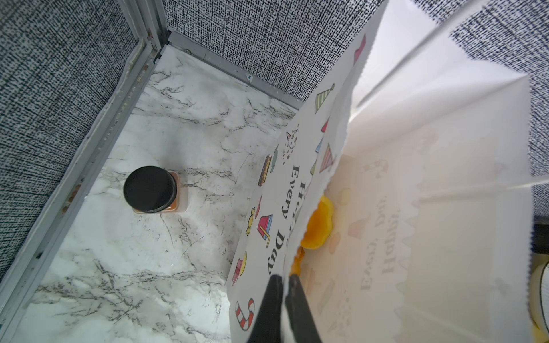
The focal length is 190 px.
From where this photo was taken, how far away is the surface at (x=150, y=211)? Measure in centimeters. 18.5 cm.
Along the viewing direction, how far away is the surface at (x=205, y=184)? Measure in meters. 0.299 m.
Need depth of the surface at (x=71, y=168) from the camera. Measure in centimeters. 28.8 cm.
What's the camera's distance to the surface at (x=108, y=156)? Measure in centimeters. 26.8 cm.
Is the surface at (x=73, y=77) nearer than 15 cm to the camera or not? No.
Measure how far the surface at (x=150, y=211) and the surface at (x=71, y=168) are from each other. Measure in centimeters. 21.7 cm.
